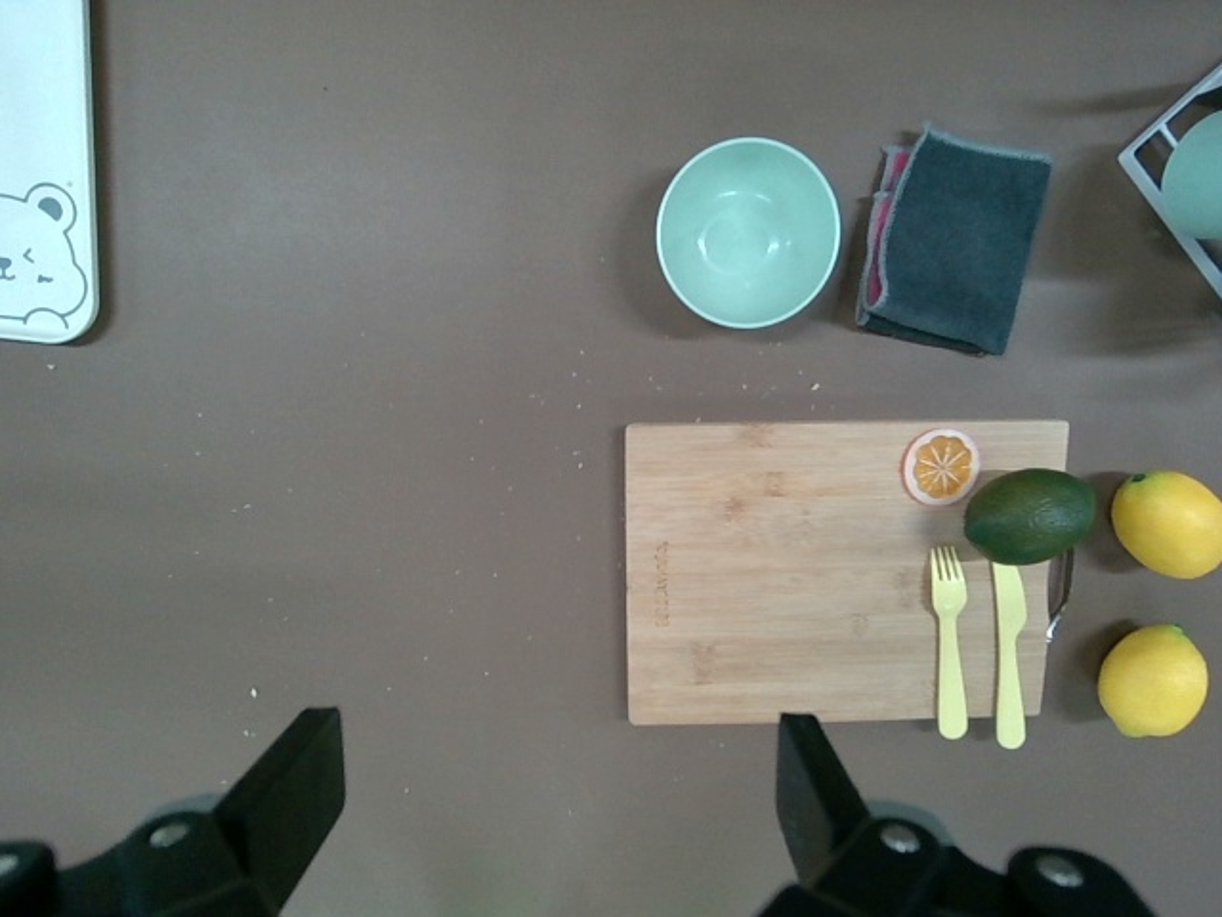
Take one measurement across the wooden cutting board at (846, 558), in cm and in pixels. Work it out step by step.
True size ≈ 23.7 cm
Endpoints: (845, 424), (849, 722)
Apparent size = √((849 - 845)² + (722 - 424)²) = 298 px
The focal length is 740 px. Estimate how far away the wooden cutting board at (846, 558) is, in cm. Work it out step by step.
Distance = focal length · true size / apparent size = 740 · 23.7 / 298 = 58.9 cm
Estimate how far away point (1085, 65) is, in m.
0.512
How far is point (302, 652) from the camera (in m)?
0.584
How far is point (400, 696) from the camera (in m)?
0.591
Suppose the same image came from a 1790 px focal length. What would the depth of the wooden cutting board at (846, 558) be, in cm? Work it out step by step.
Distance = focal length · true size / apparent size = 1790 · 23.7 / 298 = 142.4 cm
